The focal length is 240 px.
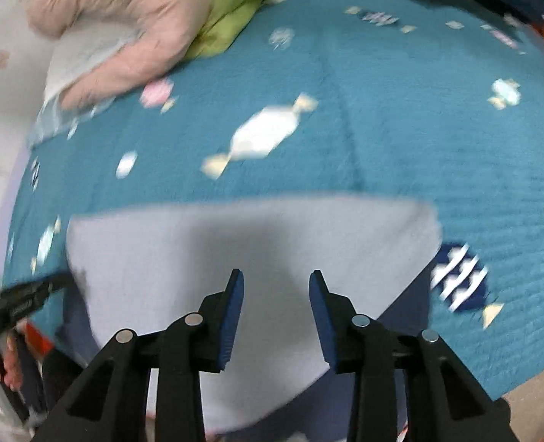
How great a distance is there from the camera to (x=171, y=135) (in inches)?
13.32

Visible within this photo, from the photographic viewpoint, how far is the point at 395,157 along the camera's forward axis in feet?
0.815

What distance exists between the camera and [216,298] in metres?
0.093

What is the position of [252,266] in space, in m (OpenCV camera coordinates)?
(-0.019, 0.043, 0.220)

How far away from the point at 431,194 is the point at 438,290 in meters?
0.108

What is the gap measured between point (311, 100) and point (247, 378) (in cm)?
35.5

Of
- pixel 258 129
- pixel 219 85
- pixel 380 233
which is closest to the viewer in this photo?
pixel 380 233

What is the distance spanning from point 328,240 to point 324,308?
12.9cm

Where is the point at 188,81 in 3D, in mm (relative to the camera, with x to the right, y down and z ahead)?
(-163, -269, 378)

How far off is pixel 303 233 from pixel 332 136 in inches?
5.46

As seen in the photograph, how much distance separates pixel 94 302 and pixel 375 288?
0.363 m

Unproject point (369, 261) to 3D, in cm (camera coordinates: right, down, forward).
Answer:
(8.9, 3.7, 20.1)

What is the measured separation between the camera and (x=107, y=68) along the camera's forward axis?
341 mm

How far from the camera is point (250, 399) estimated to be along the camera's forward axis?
0.618 ft

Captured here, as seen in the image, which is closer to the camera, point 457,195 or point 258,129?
point 457,195

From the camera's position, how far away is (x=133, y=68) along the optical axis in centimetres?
34.2

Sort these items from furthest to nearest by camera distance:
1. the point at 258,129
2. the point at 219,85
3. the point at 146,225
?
1. the point at 219,85
2. the point at 258,129
3. the point at 146,225

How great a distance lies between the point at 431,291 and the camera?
0.195m

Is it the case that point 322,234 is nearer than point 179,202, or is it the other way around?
point 322,234

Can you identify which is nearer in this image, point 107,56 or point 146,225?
point 146,225

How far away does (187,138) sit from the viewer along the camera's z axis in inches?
12.91

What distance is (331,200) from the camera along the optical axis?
22.3cm
